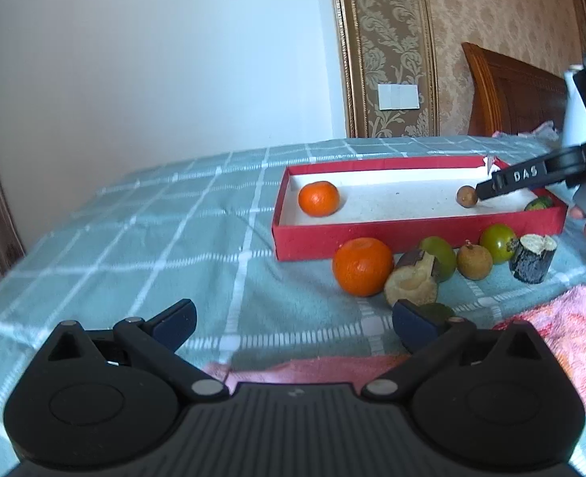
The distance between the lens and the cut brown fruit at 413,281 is 6.6 in.
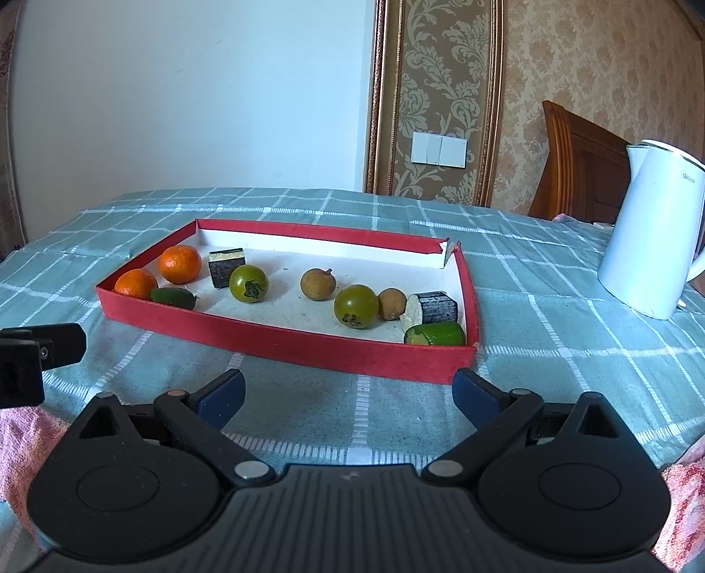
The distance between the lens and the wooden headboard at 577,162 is 34.7 in.
